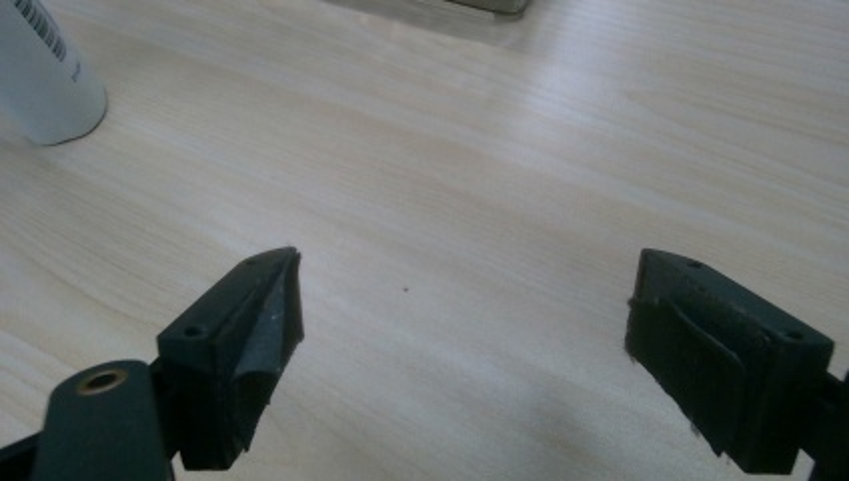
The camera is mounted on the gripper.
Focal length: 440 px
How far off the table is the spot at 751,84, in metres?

0.000 metres

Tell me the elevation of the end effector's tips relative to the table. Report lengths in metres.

0.035 metres

